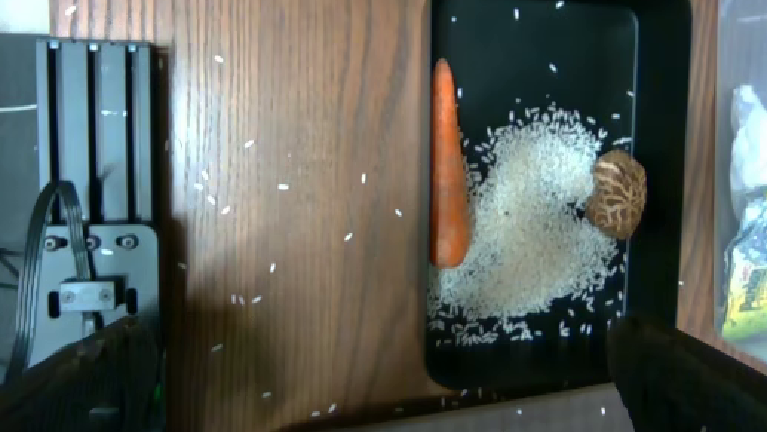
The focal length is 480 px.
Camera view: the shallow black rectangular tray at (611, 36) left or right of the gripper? Going by the photo, right.
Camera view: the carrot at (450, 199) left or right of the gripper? Going by the photo, right.
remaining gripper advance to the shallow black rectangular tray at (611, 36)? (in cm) 28.7 cm from the fingertips.
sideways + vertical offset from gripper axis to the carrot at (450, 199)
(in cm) Move 4.3 cm right and 8.1 cm down.
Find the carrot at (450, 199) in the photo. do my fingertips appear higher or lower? In the photo, the fingertips appear lower than the carrot at (450, 199).
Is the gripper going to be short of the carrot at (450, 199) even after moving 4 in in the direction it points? yes
